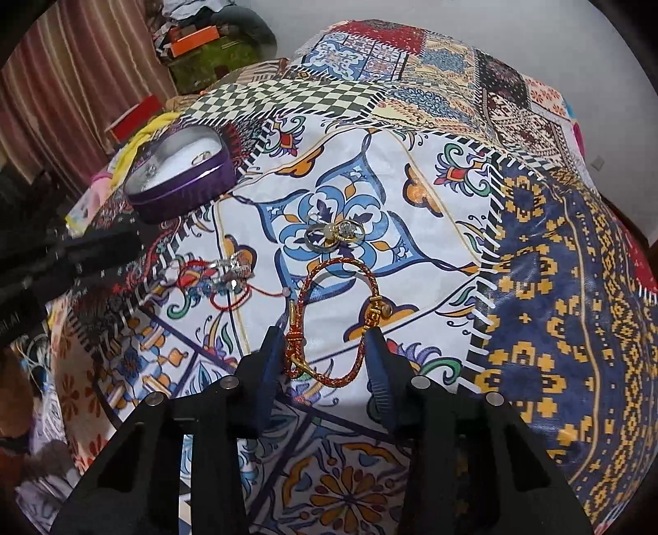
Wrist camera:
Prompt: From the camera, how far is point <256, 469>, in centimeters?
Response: Maybe 8.3 centimeters.

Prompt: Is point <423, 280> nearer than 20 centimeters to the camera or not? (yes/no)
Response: yes

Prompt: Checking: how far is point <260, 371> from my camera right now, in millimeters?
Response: Depth: 86 millimeters.

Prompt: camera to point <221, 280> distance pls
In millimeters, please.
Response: Depth: 145 millimeters.

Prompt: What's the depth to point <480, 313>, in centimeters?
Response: I'd estimate 10.9 centimeters.

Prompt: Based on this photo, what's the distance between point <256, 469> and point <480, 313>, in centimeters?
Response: Just about 12.9 centimeters.

